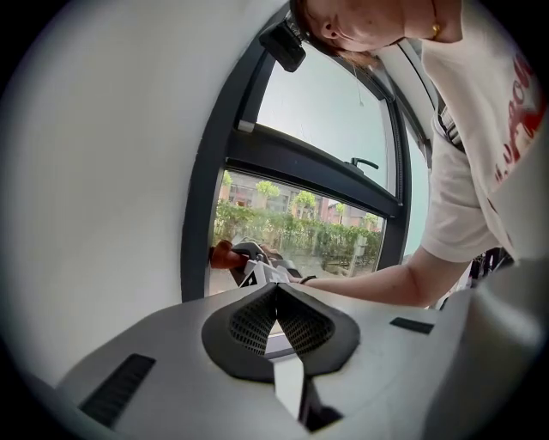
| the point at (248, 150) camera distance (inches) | 10 |
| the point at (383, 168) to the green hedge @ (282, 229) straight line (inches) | 27 |
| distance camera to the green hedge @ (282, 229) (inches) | 17 |
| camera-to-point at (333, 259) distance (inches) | 21 |
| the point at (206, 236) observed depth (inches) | 8 |
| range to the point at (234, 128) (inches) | 9 |
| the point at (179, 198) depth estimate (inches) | 7 |
